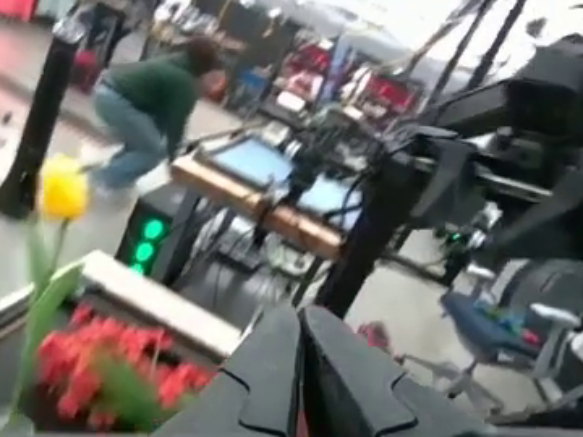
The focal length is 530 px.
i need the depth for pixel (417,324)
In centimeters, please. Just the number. 353
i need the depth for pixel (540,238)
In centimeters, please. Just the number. 32
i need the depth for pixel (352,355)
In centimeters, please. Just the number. 8
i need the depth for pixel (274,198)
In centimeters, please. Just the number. 181
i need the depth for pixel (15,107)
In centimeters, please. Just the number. 402
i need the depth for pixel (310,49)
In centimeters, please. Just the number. 514
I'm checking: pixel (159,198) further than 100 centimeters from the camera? yes
